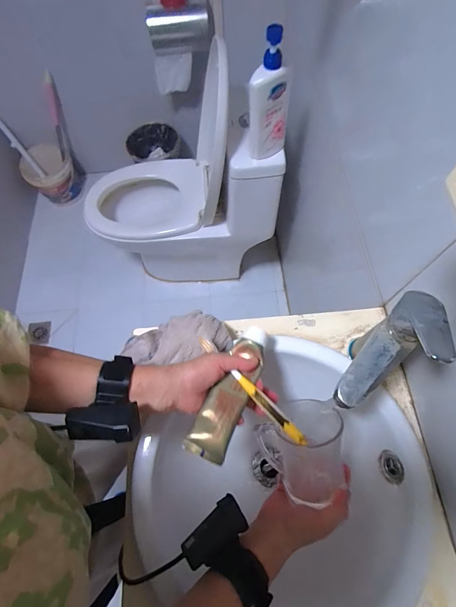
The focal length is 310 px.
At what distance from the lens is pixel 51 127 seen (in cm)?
138.1

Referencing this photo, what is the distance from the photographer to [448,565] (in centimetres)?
40.0

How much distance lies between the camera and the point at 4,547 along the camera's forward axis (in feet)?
0.713

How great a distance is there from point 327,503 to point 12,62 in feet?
5.474

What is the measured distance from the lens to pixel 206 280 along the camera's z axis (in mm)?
1429

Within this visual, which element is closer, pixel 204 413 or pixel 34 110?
pixel 204 413

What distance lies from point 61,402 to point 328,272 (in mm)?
1183

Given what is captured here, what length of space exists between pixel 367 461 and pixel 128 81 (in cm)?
150.4

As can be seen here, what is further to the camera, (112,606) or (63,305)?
(63,305)

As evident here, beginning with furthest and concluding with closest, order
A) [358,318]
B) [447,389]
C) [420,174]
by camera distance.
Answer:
1. [420,174]
2. [358,318]
3. [447,389]

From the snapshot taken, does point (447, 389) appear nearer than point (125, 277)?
Yes

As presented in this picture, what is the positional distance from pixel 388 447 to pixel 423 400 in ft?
0.278

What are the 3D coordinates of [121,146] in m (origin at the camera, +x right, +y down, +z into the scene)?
(-0.497, -0.737, 1.469)

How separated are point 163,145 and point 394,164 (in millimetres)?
1047

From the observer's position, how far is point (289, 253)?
1337mm

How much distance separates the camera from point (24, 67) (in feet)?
3.878

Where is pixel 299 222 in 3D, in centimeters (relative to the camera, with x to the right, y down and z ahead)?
(27.7, -31.4, 122.0)

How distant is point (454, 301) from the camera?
400 mm

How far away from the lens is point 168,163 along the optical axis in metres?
1.166

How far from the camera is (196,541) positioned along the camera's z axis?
0.351 m

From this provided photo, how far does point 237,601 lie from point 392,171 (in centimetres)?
105.9

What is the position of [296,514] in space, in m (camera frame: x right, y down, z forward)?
(0.083, 0.255, 0.379)

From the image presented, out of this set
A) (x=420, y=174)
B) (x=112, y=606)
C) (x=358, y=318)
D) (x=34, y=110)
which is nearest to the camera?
(x=358, y=318)
